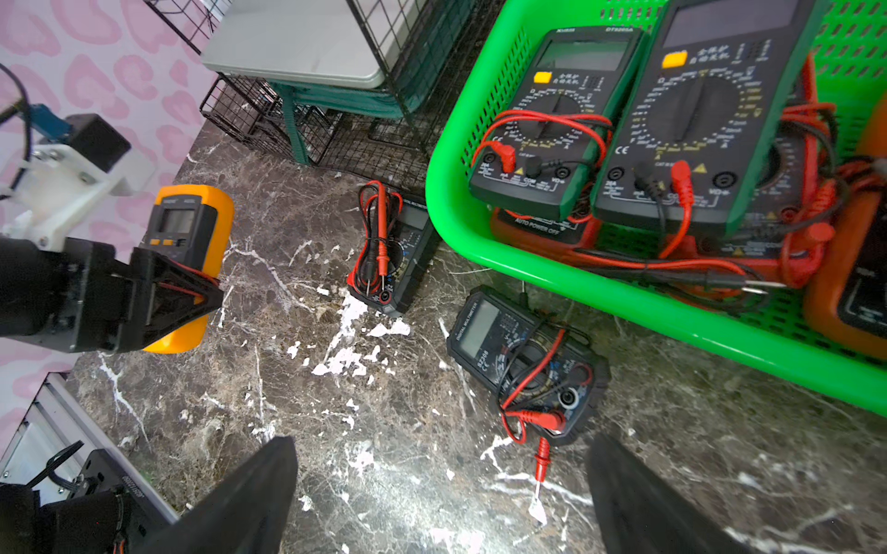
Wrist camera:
| L/R offset from the gripper to the orange multimeter located at column 192, row 214 | left by 214 millimetres |
| L/R offset from the gripper to the dark green multimeter located at column 583, row 66 | right by 111 millimetres |
| fingertip plane to the dark green multimeter located at column 583, row 66 | 226 millimetres |
| Cam-frame end effector up/down to face the dark green multimeter located at column 583, row 66 | up |
| vertical aim offset for the orange multimeter located at column 192, row 214, gripper frame | up by 15 millimetres |
